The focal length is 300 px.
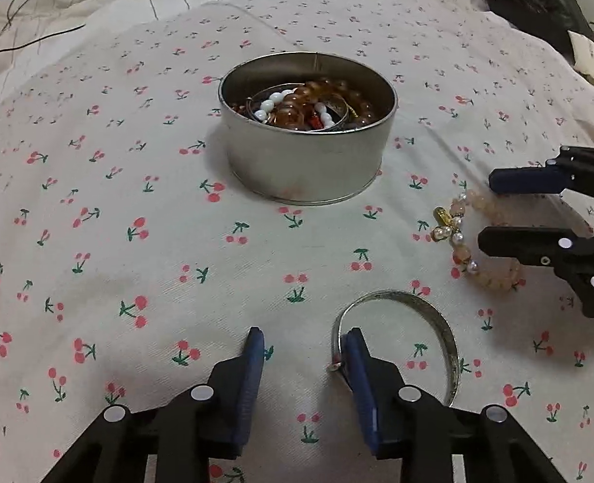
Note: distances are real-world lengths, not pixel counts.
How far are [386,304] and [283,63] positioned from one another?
0.161 meters

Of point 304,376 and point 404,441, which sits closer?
point 404,441

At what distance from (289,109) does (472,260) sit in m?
0.133

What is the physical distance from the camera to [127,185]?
153 mm

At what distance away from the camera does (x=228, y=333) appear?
4.58 inches

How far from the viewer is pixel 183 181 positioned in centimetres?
15.8

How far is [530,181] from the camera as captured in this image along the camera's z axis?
148mm

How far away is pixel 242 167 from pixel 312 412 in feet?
0.406

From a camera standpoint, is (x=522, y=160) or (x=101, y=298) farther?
(x=522, y=160)

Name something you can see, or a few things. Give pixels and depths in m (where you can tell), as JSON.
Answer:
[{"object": "round metal tin", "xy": [308, 140], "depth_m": 0.124}, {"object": "cherry-print sheet", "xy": [110, 247], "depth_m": 0.131}, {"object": "bracelet", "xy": [457, 236]}, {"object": "silver bangle", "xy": [443, 328]}]

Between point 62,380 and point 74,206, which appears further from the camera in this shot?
point 74,206

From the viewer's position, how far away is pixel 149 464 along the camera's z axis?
0.281 feet

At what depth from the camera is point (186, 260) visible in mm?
131

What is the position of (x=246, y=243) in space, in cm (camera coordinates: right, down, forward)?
(-2.4, 0.1, 13.8)

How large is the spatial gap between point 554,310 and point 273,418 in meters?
0.169

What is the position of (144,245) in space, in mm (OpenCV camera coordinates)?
(-75, 1, 133)

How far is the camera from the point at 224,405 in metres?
0.072

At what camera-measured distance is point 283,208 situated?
6.00 inches
